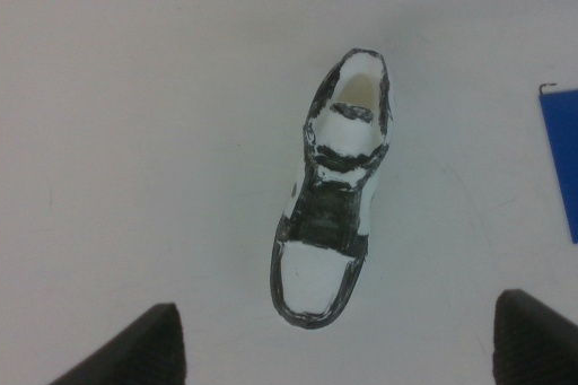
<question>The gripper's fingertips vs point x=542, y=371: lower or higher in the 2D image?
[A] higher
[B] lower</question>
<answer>[A]</answer>
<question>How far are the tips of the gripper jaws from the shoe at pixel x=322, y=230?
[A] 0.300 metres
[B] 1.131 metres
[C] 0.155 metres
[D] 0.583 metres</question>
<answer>[C]</answer>
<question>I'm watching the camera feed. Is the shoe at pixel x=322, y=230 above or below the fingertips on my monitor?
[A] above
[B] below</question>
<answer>[A]</answer>
